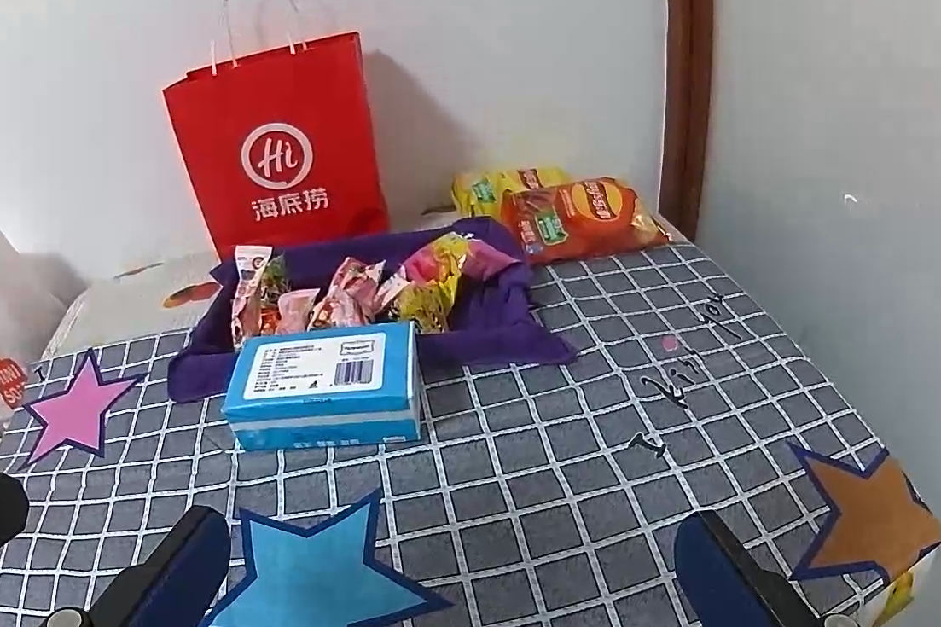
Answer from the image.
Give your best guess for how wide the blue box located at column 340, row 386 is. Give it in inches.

about 4 in

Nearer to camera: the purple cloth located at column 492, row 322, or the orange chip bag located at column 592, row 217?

the purple cloth

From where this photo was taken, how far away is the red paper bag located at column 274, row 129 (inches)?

about 21 in

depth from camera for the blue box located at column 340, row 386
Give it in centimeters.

about 39 cm

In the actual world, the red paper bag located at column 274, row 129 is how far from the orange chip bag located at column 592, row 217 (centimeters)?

about 38 cm

